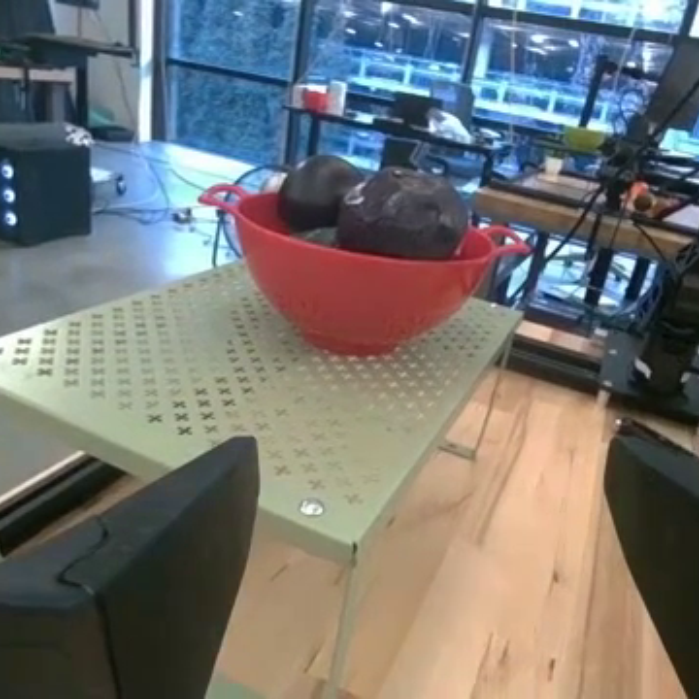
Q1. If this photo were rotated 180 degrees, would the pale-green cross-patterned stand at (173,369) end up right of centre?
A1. Yes.

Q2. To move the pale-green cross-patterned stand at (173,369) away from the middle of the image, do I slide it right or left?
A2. Left.

